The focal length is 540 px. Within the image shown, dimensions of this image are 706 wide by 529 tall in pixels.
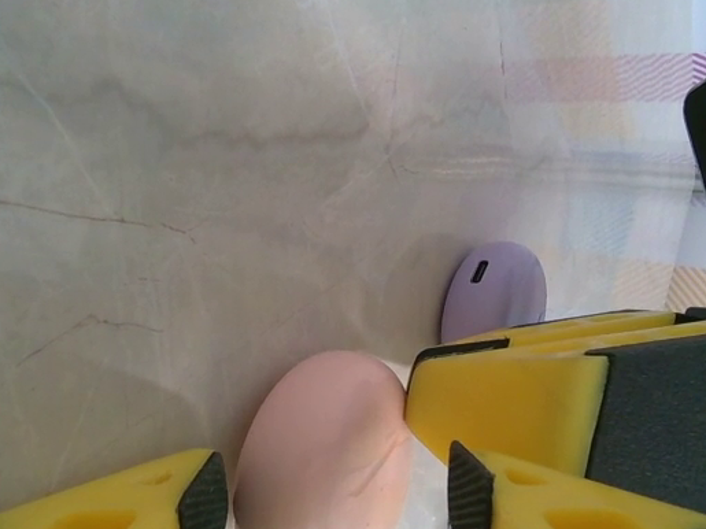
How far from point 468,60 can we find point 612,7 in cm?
15.6

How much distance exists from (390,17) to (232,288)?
7.1 cm

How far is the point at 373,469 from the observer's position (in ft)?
0.34

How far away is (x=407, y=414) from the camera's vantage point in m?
0.11

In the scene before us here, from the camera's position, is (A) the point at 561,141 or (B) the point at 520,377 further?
(A) the point at 561,141

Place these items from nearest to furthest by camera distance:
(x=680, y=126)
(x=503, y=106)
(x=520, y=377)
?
(x=520, y=377), (x=503, y=106), (x=680, y=126)

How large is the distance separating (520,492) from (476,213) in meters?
0.11

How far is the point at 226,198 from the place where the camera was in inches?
3.59

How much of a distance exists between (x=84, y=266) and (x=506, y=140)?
14.9 centimetres

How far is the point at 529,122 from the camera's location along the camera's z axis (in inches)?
7.85

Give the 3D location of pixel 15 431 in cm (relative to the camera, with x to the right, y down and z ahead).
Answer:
(-4.5, 2.2, 6.9)

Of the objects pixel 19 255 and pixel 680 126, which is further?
pixel 680 126

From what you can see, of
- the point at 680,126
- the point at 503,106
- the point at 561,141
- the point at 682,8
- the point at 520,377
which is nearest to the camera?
the point at 520,377

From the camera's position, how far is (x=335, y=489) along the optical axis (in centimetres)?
9.5

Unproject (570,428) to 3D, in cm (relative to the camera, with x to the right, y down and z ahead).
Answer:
(3.6, 2.7, 8.8)

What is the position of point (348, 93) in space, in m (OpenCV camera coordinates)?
(-0.001, -0.036, 0.113)

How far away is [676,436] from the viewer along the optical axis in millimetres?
87

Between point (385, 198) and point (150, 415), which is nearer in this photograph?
point (150, 415)

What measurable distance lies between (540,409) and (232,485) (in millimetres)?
60

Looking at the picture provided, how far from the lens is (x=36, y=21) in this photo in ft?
0.21

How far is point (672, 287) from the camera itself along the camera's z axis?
2.387ft

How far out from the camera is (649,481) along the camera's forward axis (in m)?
0.09

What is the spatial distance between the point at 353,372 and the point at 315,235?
0.03 meters
